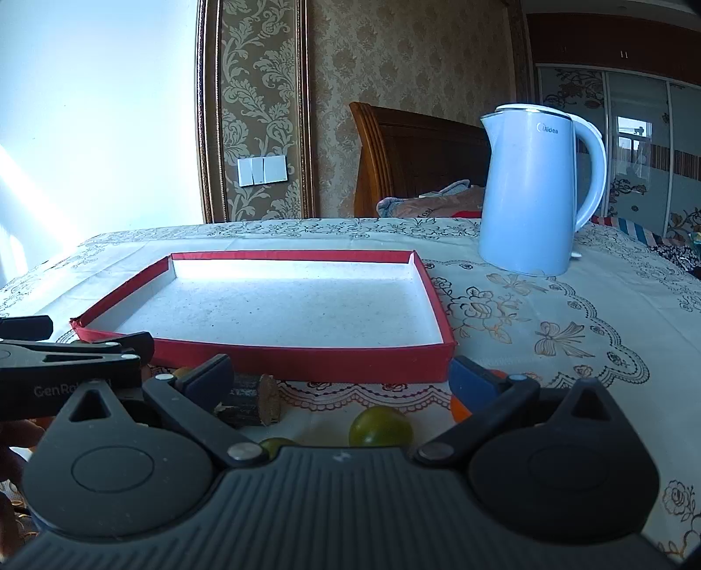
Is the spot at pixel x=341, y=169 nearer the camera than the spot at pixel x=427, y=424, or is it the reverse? The spot at pixel x=427, y=424.
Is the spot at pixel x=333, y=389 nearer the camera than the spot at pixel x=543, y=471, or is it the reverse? The spot at pixel x=543, y=471.
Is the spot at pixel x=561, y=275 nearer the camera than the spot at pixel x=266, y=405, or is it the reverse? The spot at pixel x=266, y=405.
